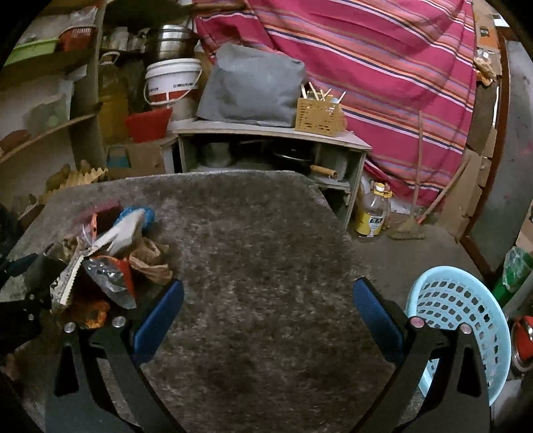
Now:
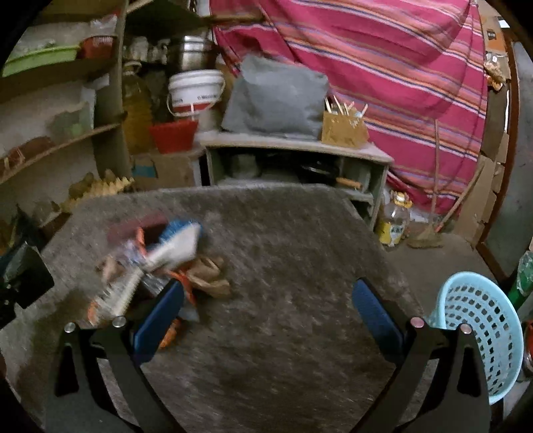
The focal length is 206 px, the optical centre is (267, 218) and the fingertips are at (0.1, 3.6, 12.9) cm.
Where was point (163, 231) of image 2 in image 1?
[117, 217]
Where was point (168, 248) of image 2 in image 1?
[114, 232]
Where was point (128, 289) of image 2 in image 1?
[72, 276]
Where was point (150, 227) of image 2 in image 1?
[103, 213]
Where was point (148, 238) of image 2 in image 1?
[105, 225]
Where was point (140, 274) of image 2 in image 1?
[81, 259]
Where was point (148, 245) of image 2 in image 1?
[102, 232]
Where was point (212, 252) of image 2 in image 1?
[162, 238]
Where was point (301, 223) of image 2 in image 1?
[258, 210]
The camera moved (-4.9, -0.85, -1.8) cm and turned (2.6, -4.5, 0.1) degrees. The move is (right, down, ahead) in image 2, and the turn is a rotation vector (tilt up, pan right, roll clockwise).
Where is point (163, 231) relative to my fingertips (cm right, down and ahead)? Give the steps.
In image 1: (117, 217)
Lens distortion: too large to triangulate
Depth by eye ≈ 28.2 cm
Right of the camera ≈ -15.8 cm
Down from the camera ≈ 1.9 cm
From the fingertips = (right, down, depth) − fingertips = (-15.8, 1.9, 28.2) − (0.1, 3.6, 12.9) = (-15.9, -1.7, 15.3) cm
Between the fingers? no
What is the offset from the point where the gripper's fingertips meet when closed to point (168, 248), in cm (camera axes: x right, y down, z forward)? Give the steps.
In image 1: (114, 232)
Lens distortion: too large to triangulate
Depth by eye ≈ 20.8 cm
Right of the camera ≈ -11.1 cm
Down from the camera ≈ 3.3 cm
From the fingertips = (right, down, depth) − fingertips = (-11.1, 3.3, 20.8) − (0.1, 3.6, 12.9) = (-11.2, -0.3, 7.9) cm
Between the fingers? no
